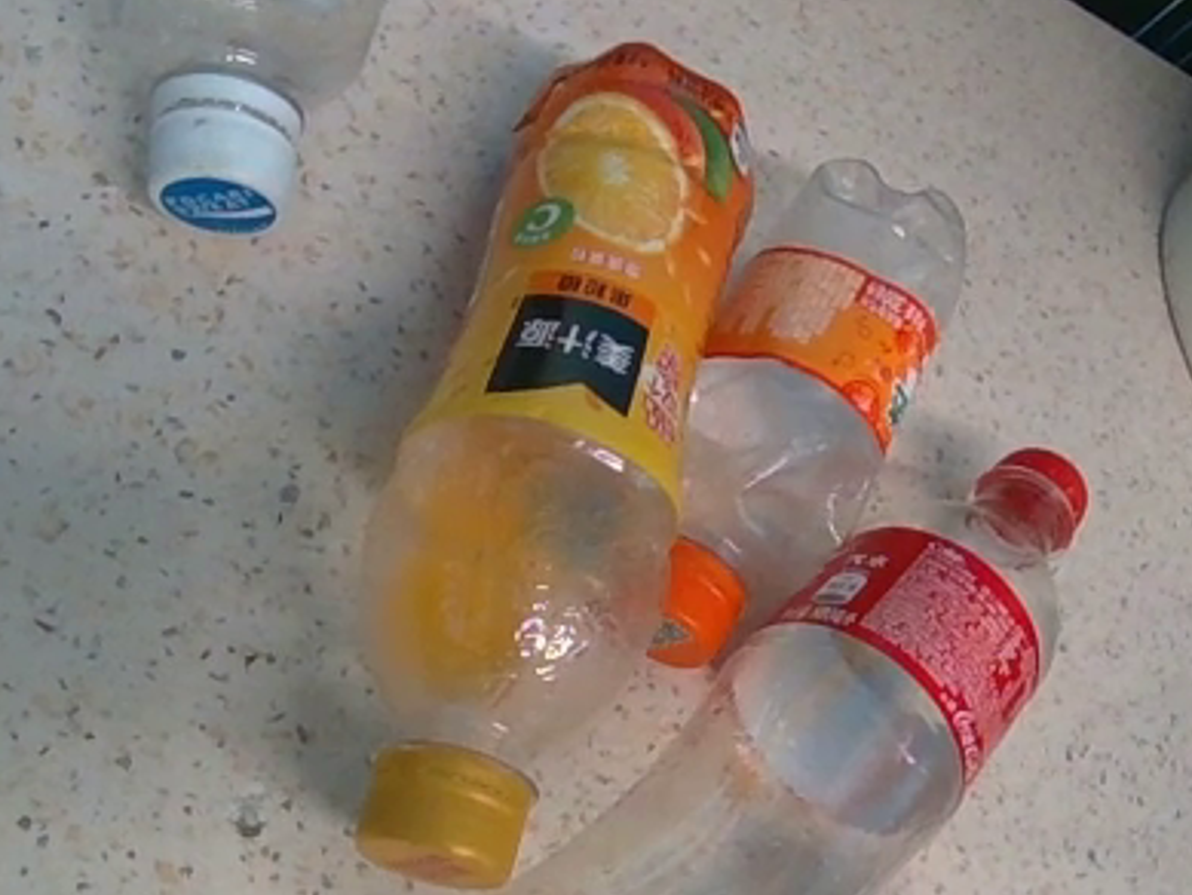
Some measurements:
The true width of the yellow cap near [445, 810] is 1.1 in.
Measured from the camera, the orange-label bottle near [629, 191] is 10.7 in away.
